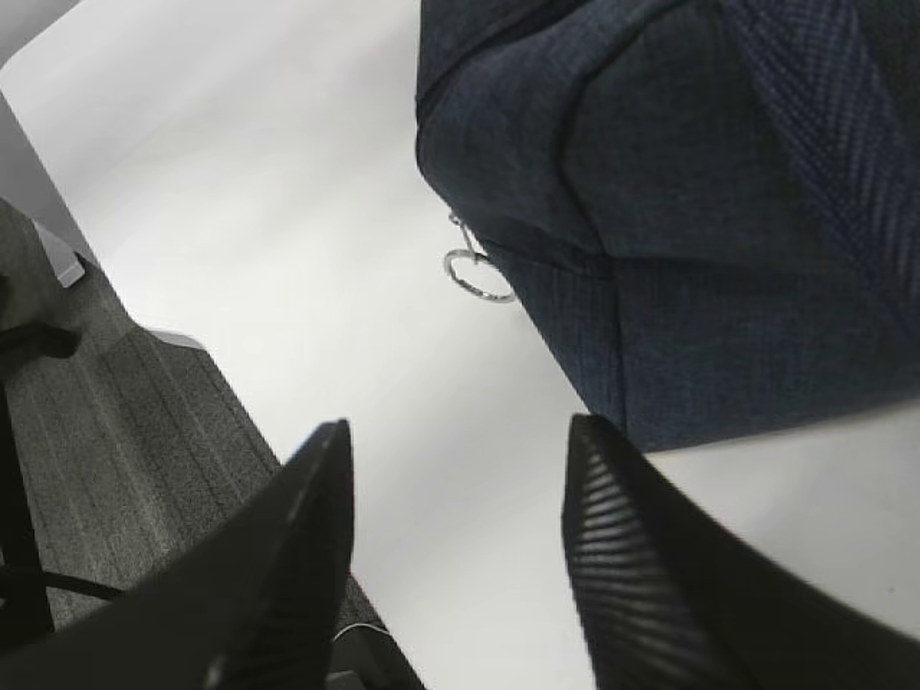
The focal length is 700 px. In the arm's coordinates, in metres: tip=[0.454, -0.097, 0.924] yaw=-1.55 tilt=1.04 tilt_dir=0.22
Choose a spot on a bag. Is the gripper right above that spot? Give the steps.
Bag: pixel (676, 171)
Spot straight below the gripper: (588, 622)
Offset right in the image ≈ 0.045 m
Offset up in the image ≈ 0.050 m
Image right, in the arm's axes = (cos(yaw), sin(yaw)) = (cos(-1.55), sin(-1.55)) = (0.021, -1.000)
Image up, in the arm's axes = (-sin(yaw), cos(yaw)) = (1.000, 0.021)
Move = offset right * image right + offset up * image up = 0.045 * (0.021, -1.000) + 0.050 * (1.000, 0.021) = (0.051, -0.044) m
Target = tip + move = (0.454, -0.097) + (0.051, -0.044) = (0.505, -0.141) m
Length of the move = sqrt(0.051^2 + (-0.044)^2) = 0.067 m
Lined up (within 0.02 m)? 0.067 >= 0.02, so no
